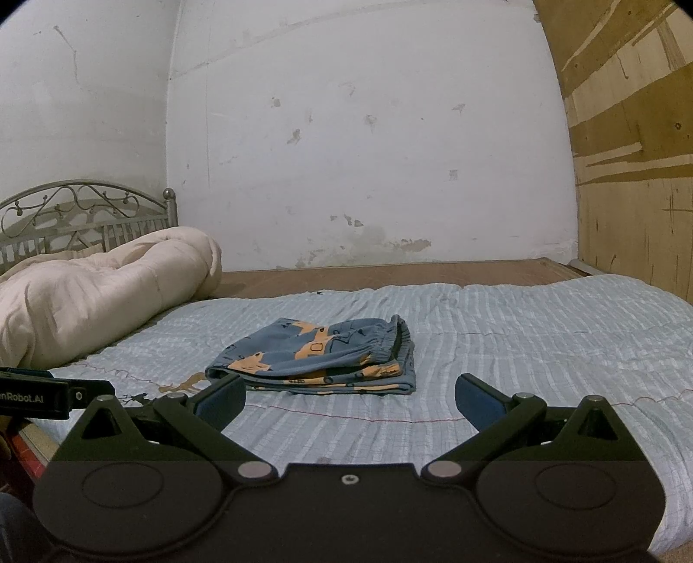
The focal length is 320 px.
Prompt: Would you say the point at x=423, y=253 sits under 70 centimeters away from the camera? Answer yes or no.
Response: no

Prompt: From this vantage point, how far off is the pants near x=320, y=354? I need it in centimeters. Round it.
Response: Close to 37 centimeters.

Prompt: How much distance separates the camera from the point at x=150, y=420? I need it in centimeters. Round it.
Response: Around 7 centimeters.

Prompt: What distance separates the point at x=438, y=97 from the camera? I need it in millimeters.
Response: Depth: 1276 millimeters.

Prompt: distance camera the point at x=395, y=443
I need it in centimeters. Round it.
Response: Somewhere near 23 centimeters.

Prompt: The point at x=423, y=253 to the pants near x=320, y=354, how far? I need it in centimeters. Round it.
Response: Roughly 121 centimeters in a straight line.

